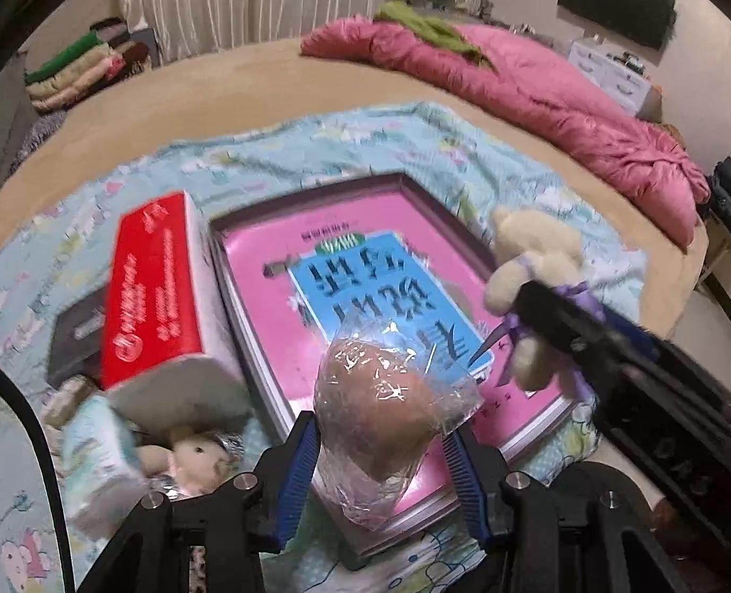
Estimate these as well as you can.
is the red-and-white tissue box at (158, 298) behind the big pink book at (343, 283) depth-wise No.
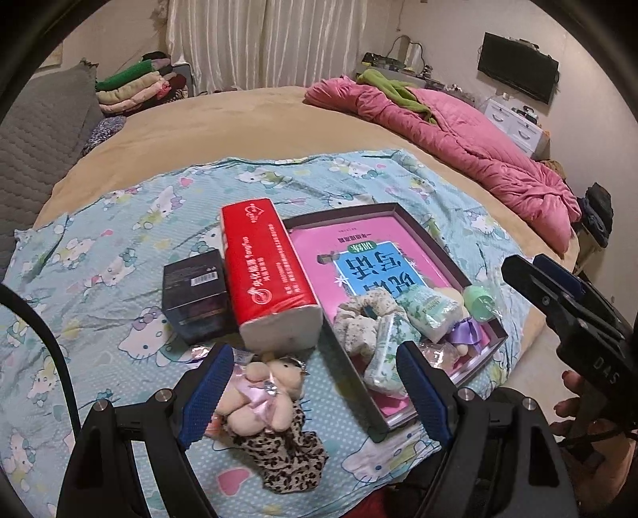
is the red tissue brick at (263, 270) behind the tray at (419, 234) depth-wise No.
